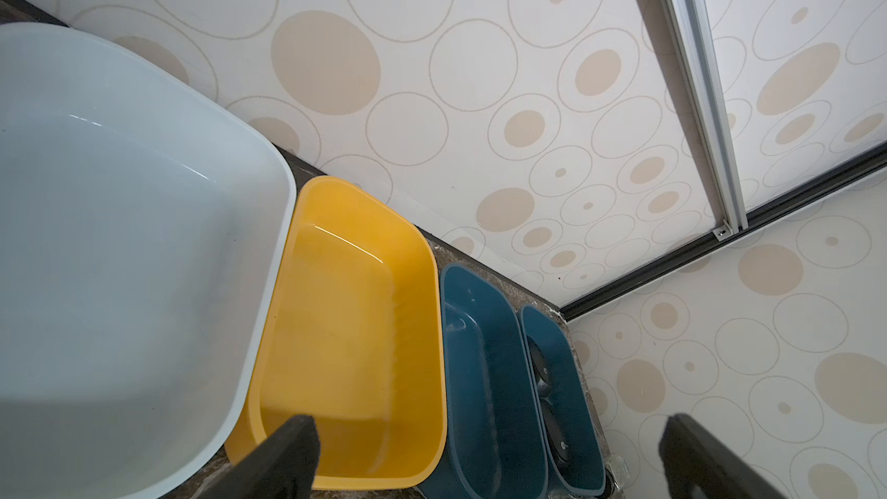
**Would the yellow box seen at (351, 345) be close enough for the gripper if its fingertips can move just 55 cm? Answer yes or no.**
yes

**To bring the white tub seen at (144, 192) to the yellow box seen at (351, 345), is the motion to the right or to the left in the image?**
right

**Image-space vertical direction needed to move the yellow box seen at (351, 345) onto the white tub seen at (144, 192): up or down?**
up

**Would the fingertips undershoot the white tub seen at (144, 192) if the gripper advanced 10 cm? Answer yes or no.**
yes

